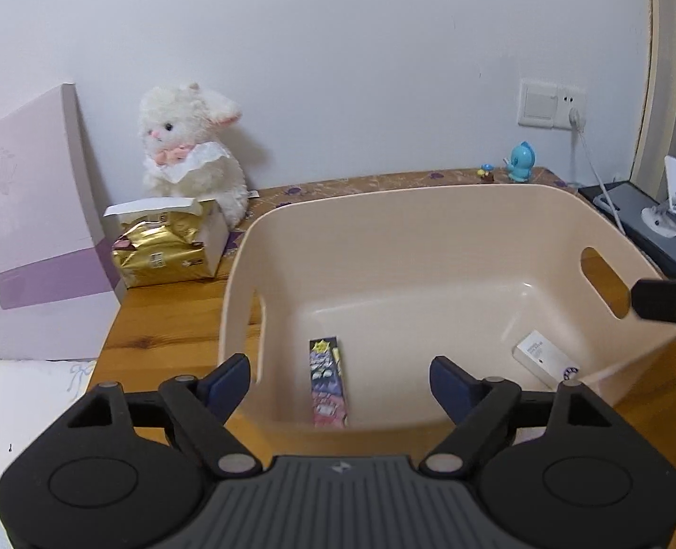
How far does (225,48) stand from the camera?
0.446 meters

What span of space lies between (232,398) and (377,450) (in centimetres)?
7.1

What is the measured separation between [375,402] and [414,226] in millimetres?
157

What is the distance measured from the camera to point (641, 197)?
56.7cm

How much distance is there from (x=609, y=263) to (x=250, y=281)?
29.6 centimetres

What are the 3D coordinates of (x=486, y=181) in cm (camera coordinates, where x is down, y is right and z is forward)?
(-16.1, 25.7, 56.2)

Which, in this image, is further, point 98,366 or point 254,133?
point 254,133

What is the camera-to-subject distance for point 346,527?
0.044m

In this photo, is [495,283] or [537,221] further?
[495,283]

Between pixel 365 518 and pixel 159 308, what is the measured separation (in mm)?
404

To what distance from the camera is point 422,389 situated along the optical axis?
0.276 m

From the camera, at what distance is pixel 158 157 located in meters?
0.433

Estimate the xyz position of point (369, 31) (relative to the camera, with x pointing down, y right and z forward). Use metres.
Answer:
(-0.377, 0.047, 0.456)

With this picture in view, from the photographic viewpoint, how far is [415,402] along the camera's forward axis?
267mm

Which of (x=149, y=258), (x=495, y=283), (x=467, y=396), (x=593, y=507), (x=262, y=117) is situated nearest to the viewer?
(x=593, y=507)

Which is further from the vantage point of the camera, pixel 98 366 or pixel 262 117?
pixel 262 117

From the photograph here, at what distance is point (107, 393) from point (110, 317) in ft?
2.083

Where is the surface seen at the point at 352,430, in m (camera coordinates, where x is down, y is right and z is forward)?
(0.064, 0.006, 0.135)

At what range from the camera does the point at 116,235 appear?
0.582 meters

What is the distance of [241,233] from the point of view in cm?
49.7

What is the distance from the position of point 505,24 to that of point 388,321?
546 millimetres

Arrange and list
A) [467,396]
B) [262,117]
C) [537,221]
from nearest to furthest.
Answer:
[467,396], [537,221], [262,117]

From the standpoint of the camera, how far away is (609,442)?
53 mm
